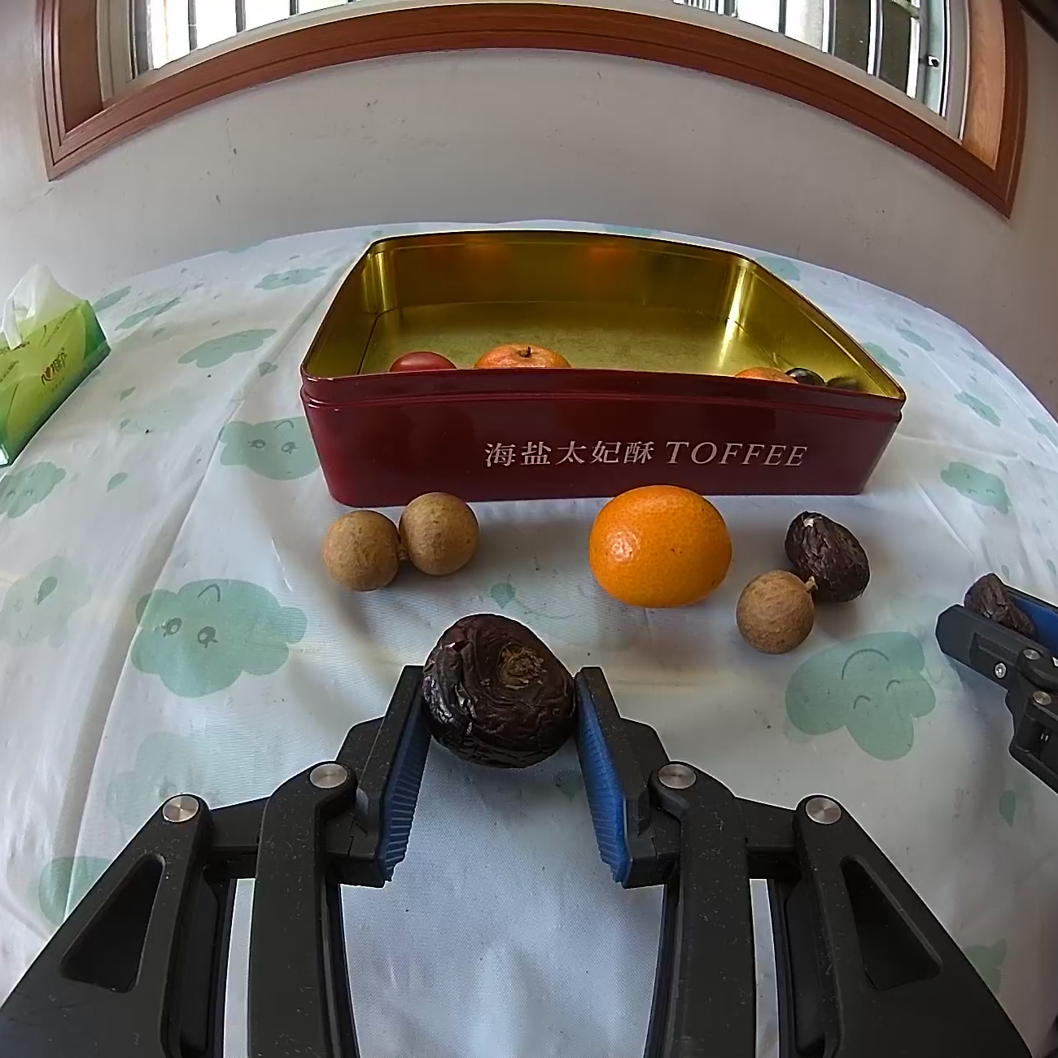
Operator: Depth of the dark wrinkled fruit @ (499, 696) from the viewer (cm)? Just the number.
Robot: 10.1
Operator: Tell me how wide the dark wrinkled fruit @ (499, 696) is. Answer in cm. Just the number.
Robot: 3.5
